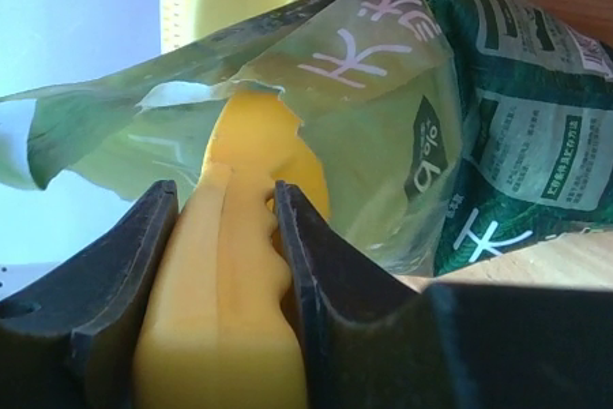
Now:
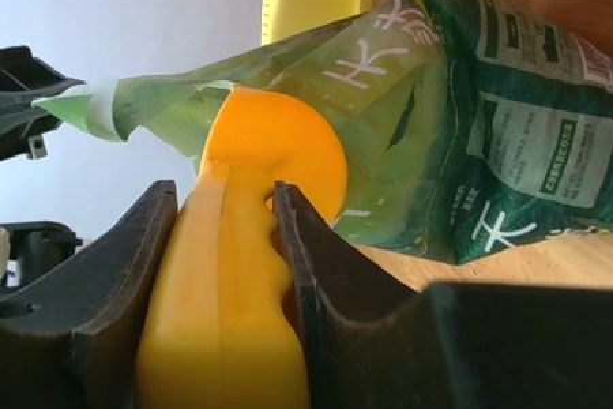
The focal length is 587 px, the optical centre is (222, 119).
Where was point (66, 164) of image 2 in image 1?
out of view
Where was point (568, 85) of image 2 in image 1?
[570, 76]
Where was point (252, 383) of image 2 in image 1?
moved
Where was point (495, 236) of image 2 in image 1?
[483, 246]
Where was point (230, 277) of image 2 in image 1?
moved
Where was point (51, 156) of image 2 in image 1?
out of view
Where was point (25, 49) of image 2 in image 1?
out of view
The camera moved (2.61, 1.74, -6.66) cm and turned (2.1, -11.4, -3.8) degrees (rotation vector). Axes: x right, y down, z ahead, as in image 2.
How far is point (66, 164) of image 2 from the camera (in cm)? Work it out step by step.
Match in image 1: out of view, so can't triangulate
Depth by eye ≈ 103.5 cm
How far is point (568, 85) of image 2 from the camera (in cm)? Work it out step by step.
Match in image 1: (570, 76)
Lens distortion: small
With the camera's turn undone = (570, 76) rotated by (-2.1, 11.4, 3.8) degrees = (753, 124)
Shift in x = 753 - 568 = 185 px
Pixels from centre = 753 - 222 = 531 px
Depth = (focal length × move right - pixels from centre × move ahead) / shift = (587 × 2.61 - 531 × (-6.66)) / 185 = (1532.07 - (-3536.46)) / 185 = 5068.53 / 185 = 27.4 cm
